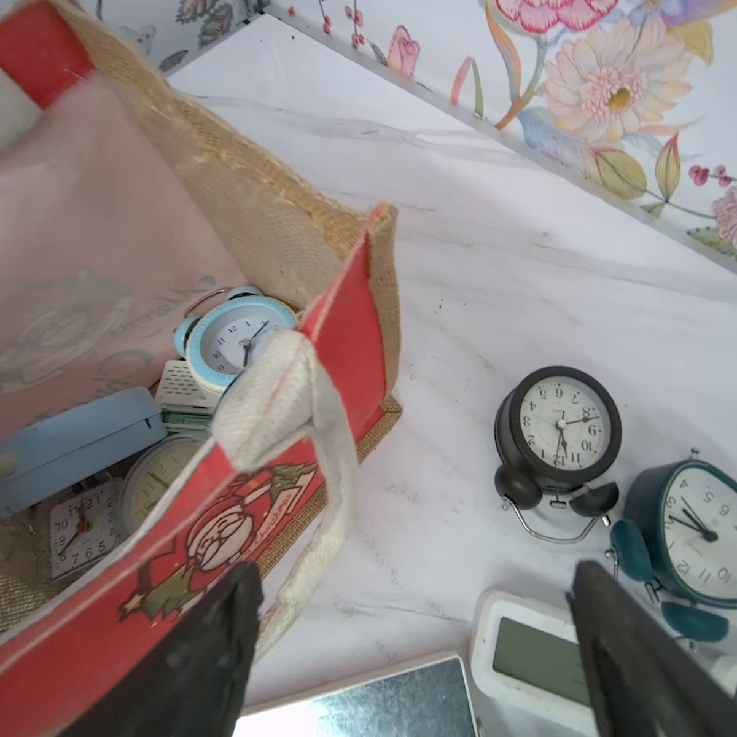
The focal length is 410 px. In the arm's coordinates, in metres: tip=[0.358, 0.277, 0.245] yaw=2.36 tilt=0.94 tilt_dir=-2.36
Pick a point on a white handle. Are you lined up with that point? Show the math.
White handle: pixel (283, 403)
Where the gripper would land if lowered straight down: (412, 585)
Error right in the picture ≈ -0.037 m
Error up in the picture ≈ 0.041 m
Picture right, in the arm's axes = (cos(yaw), sin(yaw)) = (cos(2.36), sin(2.36)) = (-0.710, 0.704)
Picture up, in the arm's axes = (-sin(yaw), cos(yaw)) = (-0.704, -0.710)
Move = error right × picture right + error up × picture up = -0.037 × (-0.710, 0.704) + 0.041 × (-0.704, -0.710) = (-0.003, -0.055) m
Goal = tip + move = (0.358, 0.277) + (-0.003, -0.055) = (0.355, 0.222) m
Distance to move = √((-0.003)² + (-0.055)²) = 0.055 m
Lined up (within 0.02 m)? 0.055 ≥ 0.02, so no
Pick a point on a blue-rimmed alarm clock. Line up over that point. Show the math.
Blue-rimmed alarm clock: pixel (222, 339)
Where the gripper would land if lowered straight down: (412, 585)
Error right in the picture ≈ -0.139 m
Error up in the picture ≈ 0.145 m
Picture right, in the arm's axes = (cos(yaw), sin(yaw)) = (cos(2.36), sin(2.36)) = (-0.710, 0.704)
Picture up, in the arm's axes = (-sin(yaw), cos(yaw)) = (-0.704, -0.710)
Move = error right × picture right + error up × picture up = -0.139 × (-0.710, 0.704) + 0.145 × (-0.704, -0.710) = (-0.003, -0.201) m
Goal = tip + move = (0.358, 0.277) + (-0.003, -0.201) = (0.355, 0.076) m
Distance to move = √((-0.003)² + (-0.201)²) = 0.201 m
Already lined up (within 0.02 m)? 0.201 ≥ 0.02, so no
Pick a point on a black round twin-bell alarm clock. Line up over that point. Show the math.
Black round twin-bell alarm clock: pixel (557, 421)
Where the gripper would land if lowered straight down: (412, 585)
Error right in the picture ≈ 0.105 m
Error up in the picture ≈ 0.100 m
Picture right, in the arm's axes = (cos(yaw), sin(yaw)) = (cos(2.36), sin(2.36)) = (-0.710, 0.704)
Picture up, in the arm's axes = (-sin(yaw), cos(yaw)) = (-0.704, -0.710)
Move = error right × picture right + error up × picture up = 0.105 × (-0.710, 0.704) + 0.100 × (-0.704, -0.710) = (-0.145, 0.003) m
Goal = tip + move = (0.358, 0.277) + (-0.145, 0.003) = (0.213, 0.280) m
Distance to move = √((-0.145)² + 0.003²) = 0.145 m
Already lined up (within 0.02 m)? 0.145 ≥ 0.02, so no
